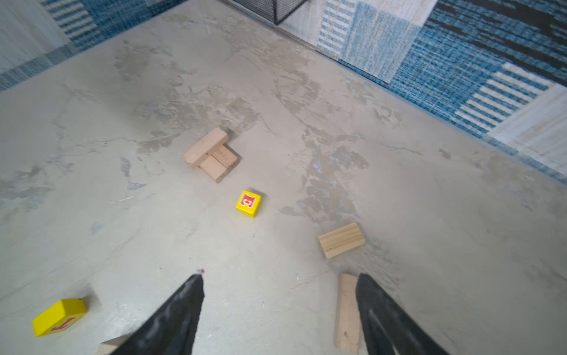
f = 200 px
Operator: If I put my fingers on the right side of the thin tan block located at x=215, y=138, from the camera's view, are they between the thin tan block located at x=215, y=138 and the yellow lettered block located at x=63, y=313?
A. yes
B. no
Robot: B
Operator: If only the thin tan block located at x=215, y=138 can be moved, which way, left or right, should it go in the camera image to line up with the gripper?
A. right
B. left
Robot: A
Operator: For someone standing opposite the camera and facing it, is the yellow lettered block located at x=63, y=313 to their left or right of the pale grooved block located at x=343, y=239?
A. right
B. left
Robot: A
